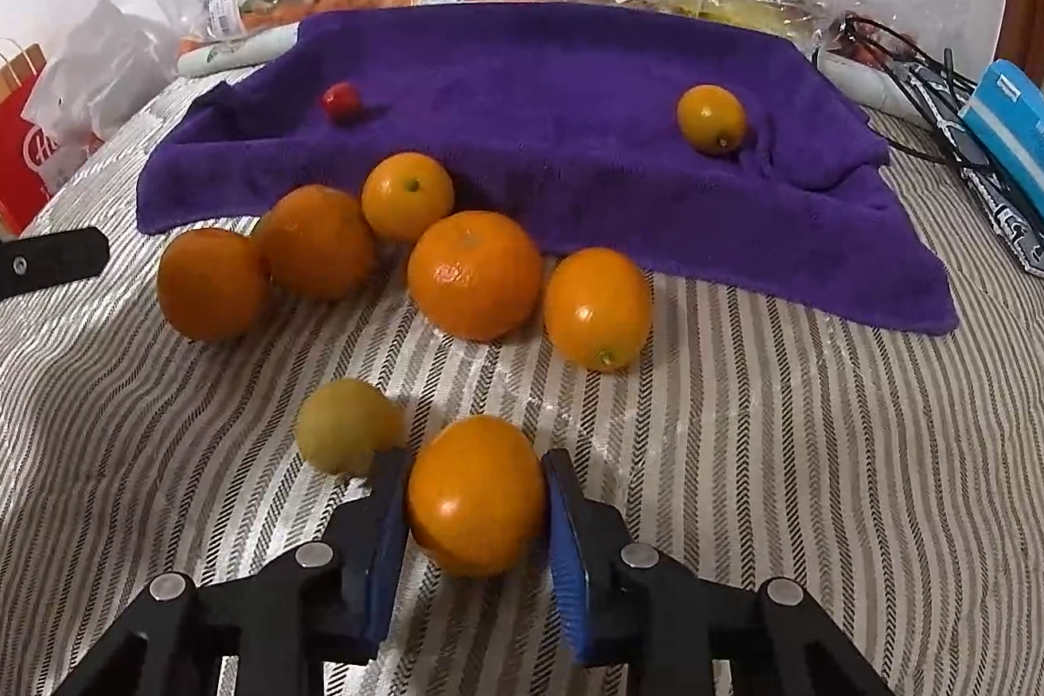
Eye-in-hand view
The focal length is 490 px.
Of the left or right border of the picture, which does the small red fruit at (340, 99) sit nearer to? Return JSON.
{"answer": "left"}
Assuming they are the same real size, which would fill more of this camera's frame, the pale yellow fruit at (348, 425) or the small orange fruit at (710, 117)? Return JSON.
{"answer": "the pale yellow fruit"}
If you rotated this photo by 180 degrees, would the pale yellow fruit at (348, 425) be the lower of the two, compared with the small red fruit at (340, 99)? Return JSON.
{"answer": "no"}
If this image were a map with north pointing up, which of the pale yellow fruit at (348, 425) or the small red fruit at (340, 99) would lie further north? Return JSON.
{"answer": "the small red fruit"}
